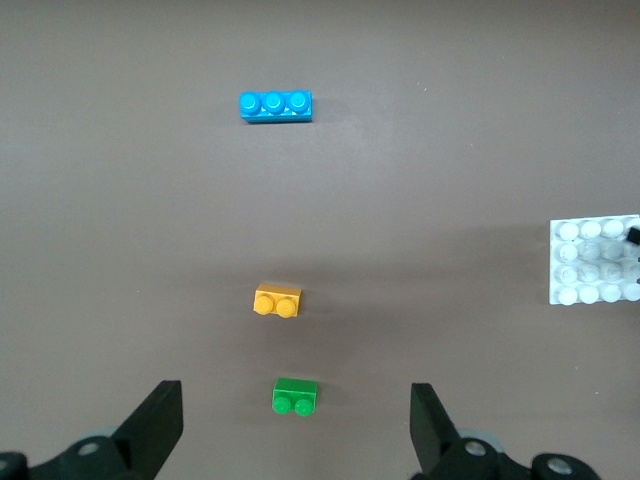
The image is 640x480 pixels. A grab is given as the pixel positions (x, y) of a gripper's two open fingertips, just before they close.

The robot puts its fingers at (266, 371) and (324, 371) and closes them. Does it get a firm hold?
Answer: No

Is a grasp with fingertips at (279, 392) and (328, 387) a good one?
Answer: No

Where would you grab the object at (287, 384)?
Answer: [[271, 397], [319, 389]]

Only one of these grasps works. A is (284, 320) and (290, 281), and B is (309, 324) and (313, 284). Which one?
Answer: A

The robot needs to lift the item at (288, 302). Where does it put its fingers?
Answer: [[276, 316], [280, 283]]

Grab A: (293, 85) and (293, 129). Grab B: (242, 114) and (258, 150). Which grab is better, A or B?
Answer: A

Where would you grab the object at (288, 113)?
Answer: [[277, 87], [278, 128]]

